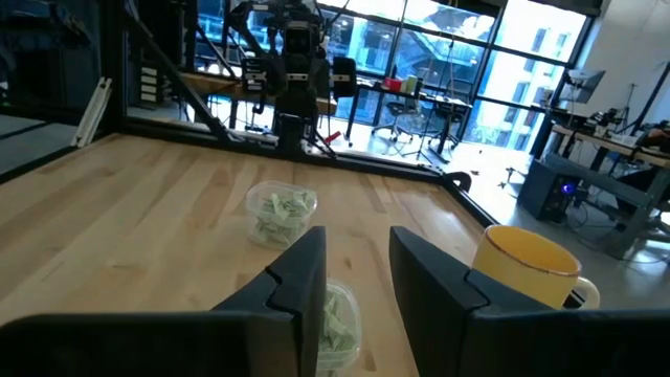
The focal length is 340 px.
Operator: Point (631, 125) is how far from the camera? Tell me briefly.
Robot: Looks like 3.40 m.
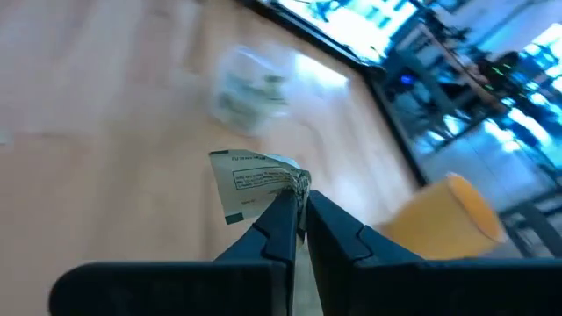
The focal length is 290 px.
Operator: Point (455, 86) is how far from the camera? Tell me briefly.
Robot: Looks like 3.14 m.
